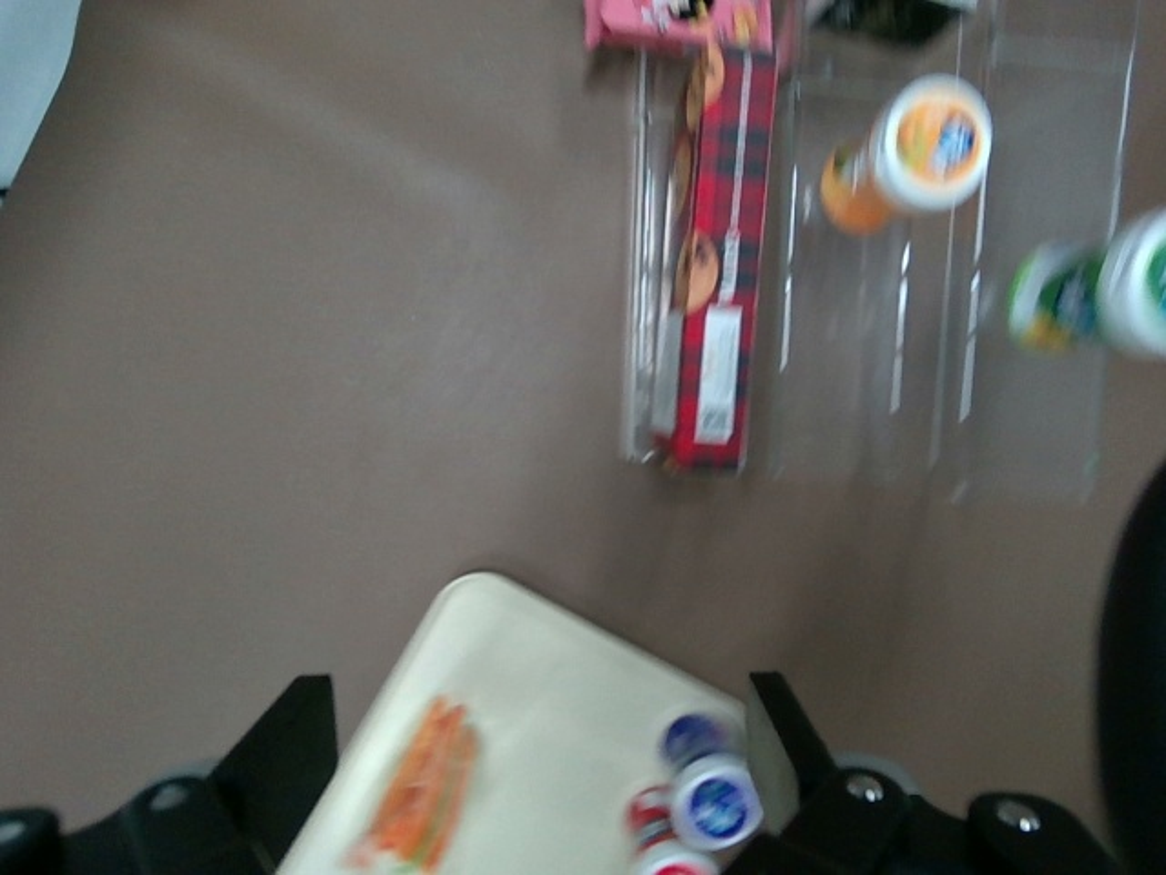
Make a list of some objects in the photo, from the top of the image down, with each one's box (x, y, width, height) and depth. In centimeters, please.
clear plastic tray: [623, 0, 516, 499], 51.5 cm
red plaid cookie box: [652, 46, 126, 426], 38.3 cm
orange bottle with white cap: [820, 75, 173, 160], 33.3 cm
green bottle with white cap: [1009, 210, 157, 149], 32.3 cm
white tray: [279, 572, 464, 303], 52.6 cm
blue bottle with white cap: [661, 713, 101, 138], 45.2 cm

